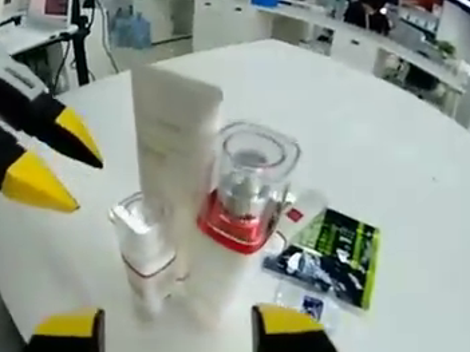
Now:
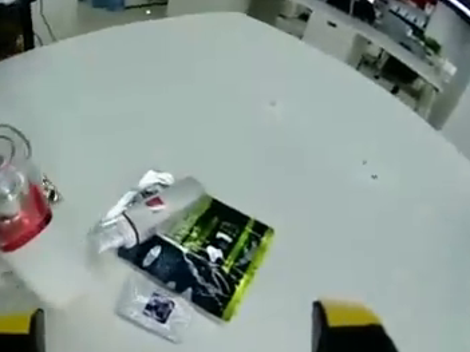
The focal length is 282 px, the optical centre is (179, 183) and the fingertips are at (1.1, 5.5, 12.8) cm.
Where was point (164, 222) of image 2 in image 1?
[300, 231]
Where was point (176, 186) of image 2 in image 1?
[301, 198]
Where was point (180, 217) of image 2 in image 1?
[308, 226]
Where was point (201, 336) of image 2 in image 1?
[351, 327]
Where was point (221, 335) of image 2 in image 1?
[364, 323]
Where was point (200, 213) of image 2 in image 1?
[321, 221]
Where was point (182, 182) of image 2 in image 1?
[307, 194]
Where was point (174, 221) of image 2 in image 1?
[304, 230]
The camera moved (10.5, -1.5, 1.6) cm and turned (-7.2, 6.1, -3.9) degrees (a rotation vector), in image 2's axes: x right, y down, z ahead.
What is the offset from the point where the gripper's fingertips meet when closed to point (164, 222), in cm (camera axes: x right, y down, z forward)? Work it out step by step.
In image 1: (300, 231)
Lens distortion: too large to triangulate
Estimated depth ≈ 26.1 cm
Right of the camera = (x - centre x) * depth / focal length = (164 - 179) * 26.1 / 282 = -1.4 cm
Down from the camera = (y - centre y) * depth / focal length = (222 - 183) * 26.1 / 282 = 3.6 cm
Offset = (right, down, depth) - fingertips = (-1.4, 3.6, 26.1) - (1.1, 5.5, 12.8) = (-2.5, -1.9, 13.3) cm
Would the fingertips close on that exact spot? no
